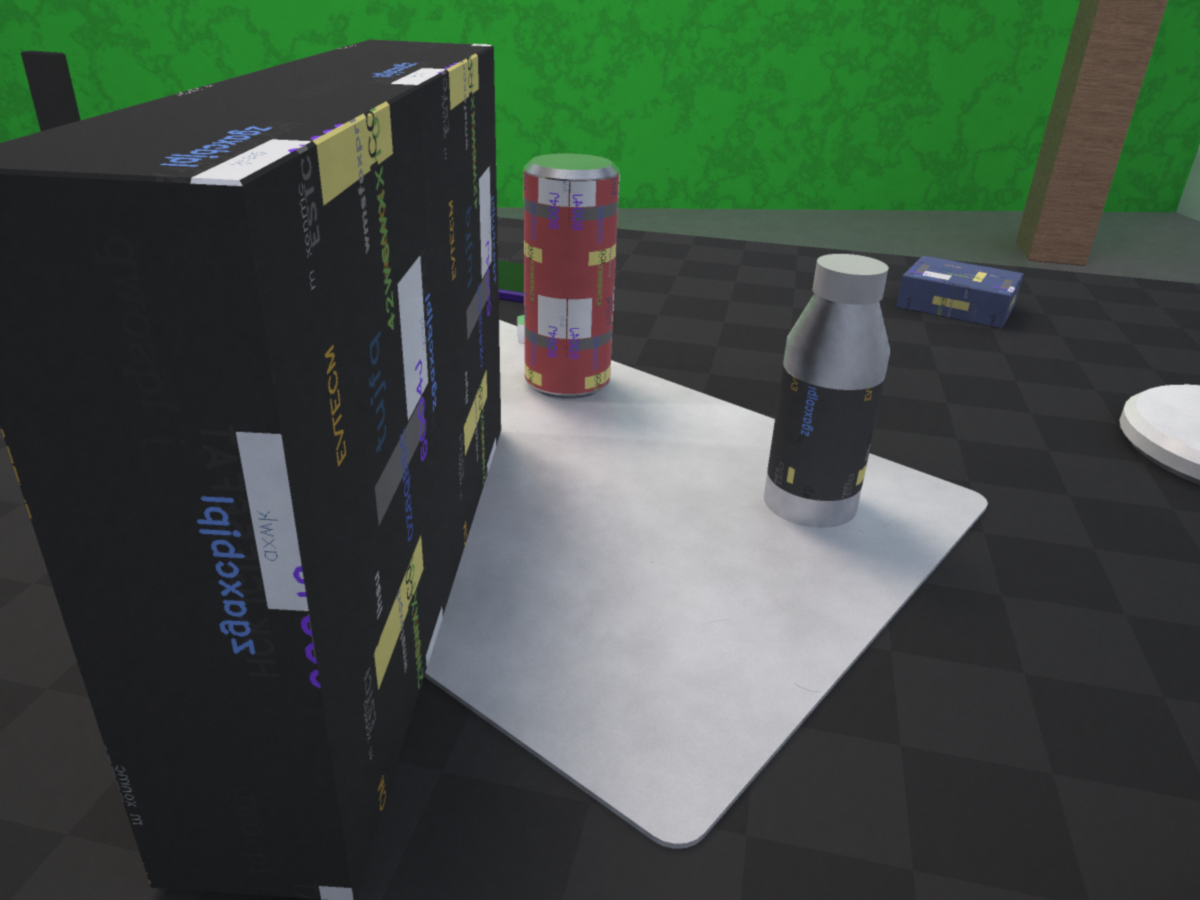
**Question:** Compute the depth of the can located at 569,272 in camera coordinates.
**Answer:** 492 millimeters

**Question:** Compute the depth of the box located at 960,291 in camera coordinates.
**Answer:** 678 millimeters

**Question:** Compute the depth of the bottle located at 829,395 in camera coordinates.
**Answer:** 388 millimeters

